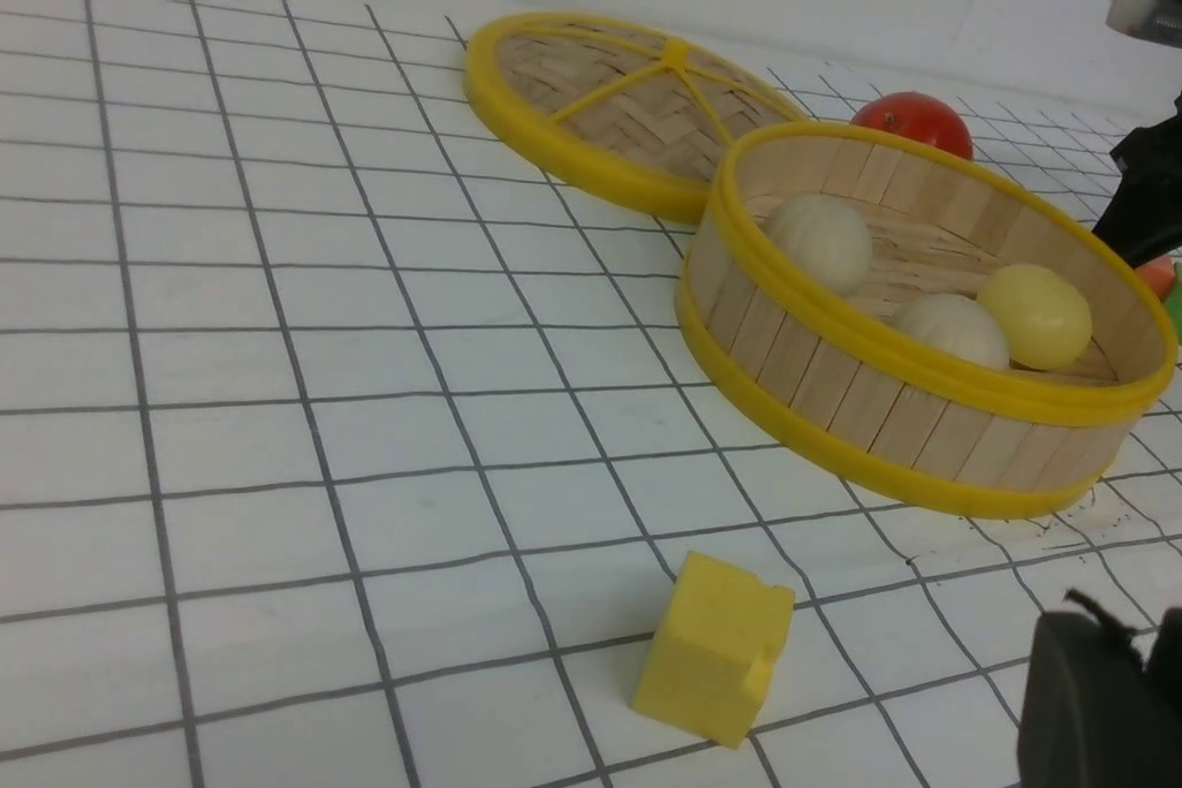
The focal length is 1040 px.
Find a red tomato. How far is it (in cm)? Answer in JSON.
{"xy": [909, 113], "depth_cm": 58.0}
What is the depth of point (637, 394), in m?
0.414
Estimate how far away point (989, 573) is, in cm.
40.1
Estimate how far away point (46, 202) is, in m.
0.380
